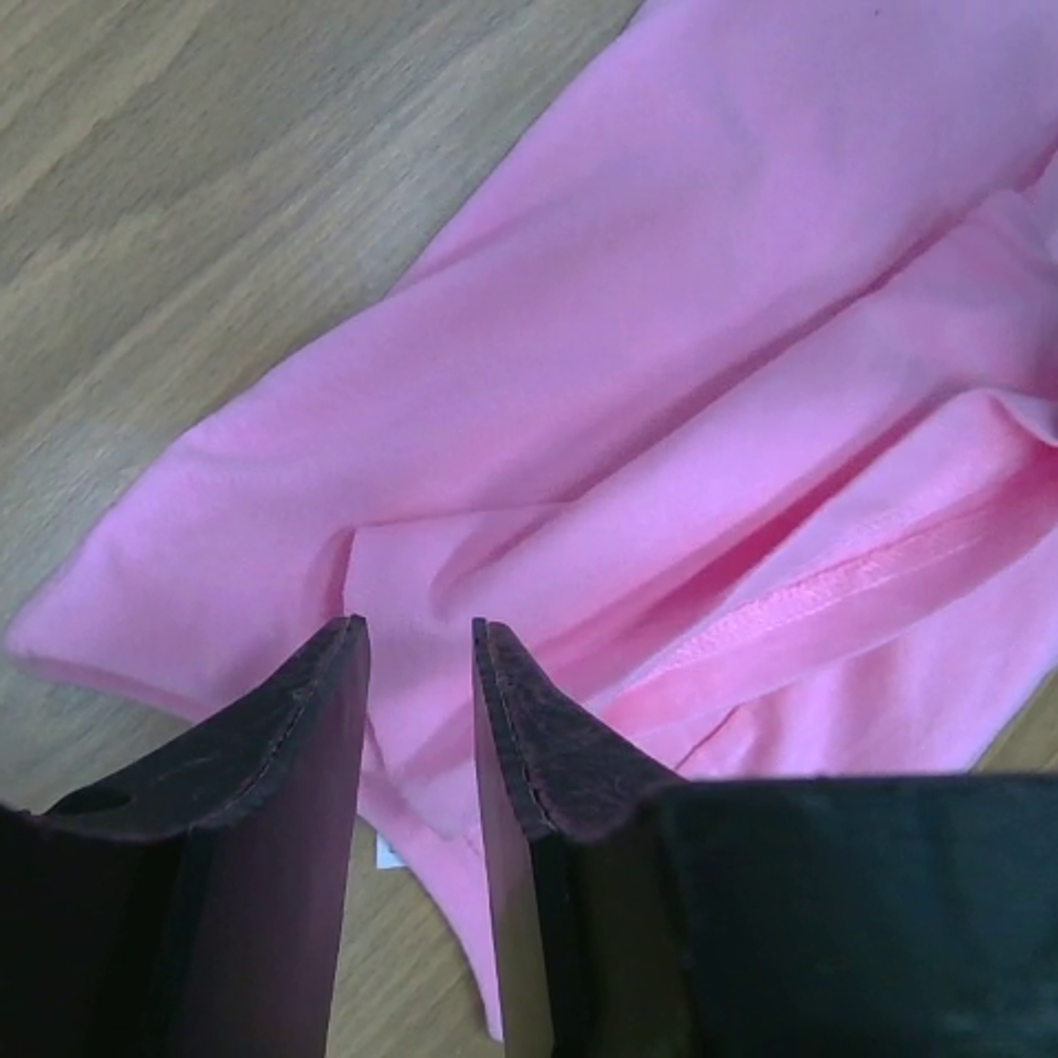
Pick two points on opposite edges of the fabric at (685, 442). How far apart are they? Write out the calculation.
Real size ≈ 17.9 cm
Endpoints: (467, 208), (976, 755)
Size in pixels = √((976 − 467)² + (755 − 208)²) = 747 px
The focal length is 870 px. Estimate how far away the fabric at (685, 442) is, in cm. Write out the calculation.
Depth = focal length × real size / size in pixels = 870 × 17.9 / 747 = 20.8 cm
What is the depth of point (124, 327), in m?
0.188
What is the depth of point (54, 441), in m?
0.187
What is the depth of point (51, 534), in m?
0.189
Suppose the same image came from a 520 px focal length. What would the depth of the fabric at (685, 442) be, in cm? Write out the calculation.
Depth = focal length × real size / size in pixels = 520 × 17.9 / 747 = 12.5 cm
